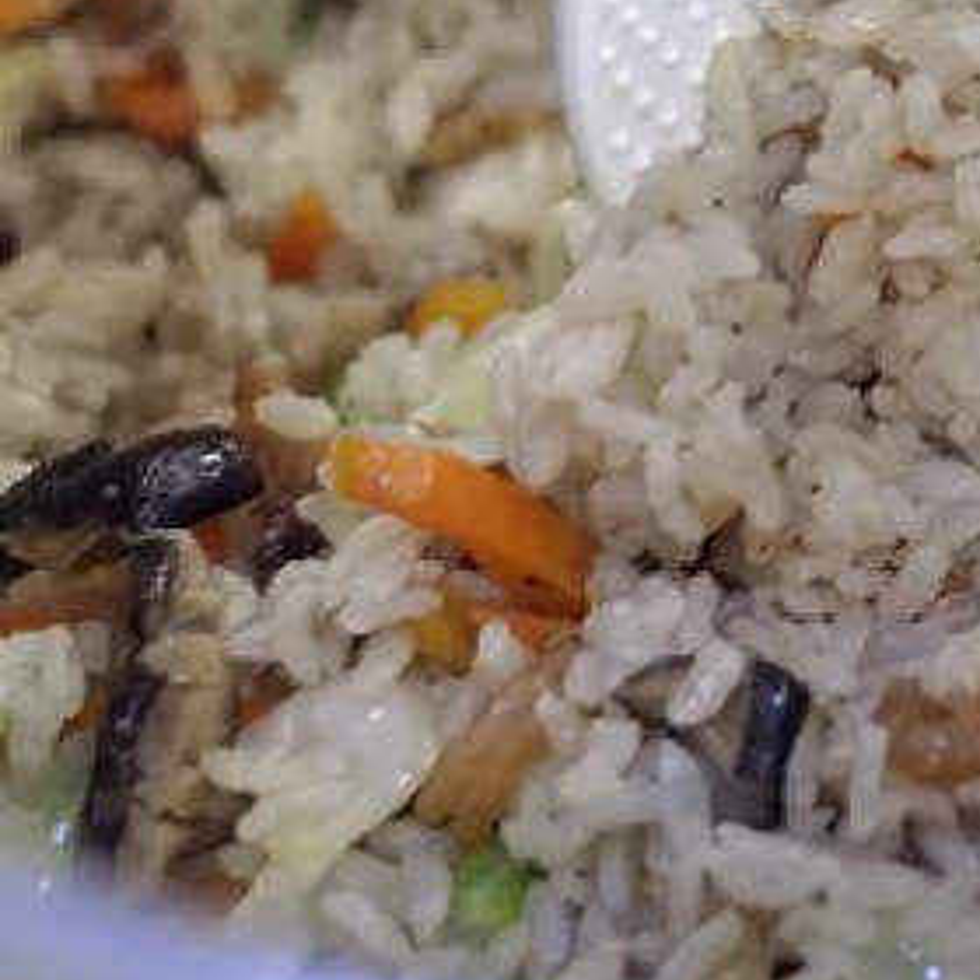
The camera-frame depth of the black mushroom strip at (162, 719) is forty centimetres.
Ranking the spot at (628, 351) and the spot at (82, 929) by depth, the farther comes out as the spot at (628, 351).
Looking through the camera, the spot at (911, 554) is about forty-two centimetres away.
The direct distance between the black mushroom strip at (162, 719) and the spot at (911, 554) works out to seven centimetres.
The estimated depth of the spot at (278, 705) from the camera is forty-one centimetres.
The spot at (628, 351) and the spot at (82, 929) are twelve centimetres apart.
